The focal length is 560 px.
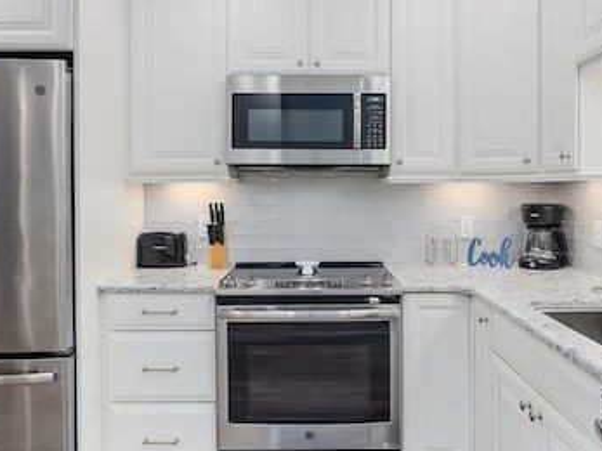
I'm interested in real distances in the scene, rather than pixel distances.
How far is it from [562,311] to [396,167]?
1040mm

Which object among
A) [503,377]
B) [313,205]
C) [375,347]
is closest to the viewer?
[503,377]

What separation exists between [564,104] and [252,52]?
143cm

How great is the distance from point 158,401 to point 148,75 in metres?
1.52

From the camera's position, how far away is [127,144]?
2.75m

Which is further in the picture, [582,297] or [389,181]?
[389,181]

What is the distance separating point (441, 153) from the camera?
276 centimetres

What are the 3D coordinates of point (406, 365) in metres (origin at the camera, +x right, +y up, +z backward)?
(0.46, -0.60, -2.47)

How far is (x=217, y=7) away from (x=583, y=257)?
2152mm

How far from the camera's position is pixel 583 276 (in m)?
2.60

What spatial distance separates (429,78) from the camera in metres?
2.73

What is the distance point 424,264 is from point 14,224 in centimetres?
197

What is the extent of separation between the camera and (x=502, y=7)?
2.56 m

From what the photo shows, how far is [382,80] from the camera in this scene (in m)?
2.65

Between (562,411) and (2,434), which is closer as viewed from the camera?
(562,411)

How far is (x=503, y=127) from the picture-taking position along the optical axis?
103 inches

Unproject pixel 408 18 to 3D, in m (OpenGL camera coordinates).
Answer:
(0.53, 1.02, -2.70)

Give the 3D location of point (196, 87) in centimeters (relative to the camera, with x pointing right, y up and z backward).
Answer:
(-51, 68, -274)

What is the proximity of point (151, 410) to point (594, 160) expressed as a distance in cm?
210

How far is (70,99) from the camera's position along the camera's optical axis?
2.21 meters

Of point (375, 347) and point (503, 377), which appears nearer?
point (503, 377)

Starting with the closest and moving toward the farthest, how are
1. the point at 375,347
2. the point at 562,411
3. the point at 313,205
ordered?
the point at 562,411
the point at 375,347
the point at 313,205

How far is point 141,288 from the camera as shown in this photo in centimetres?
246
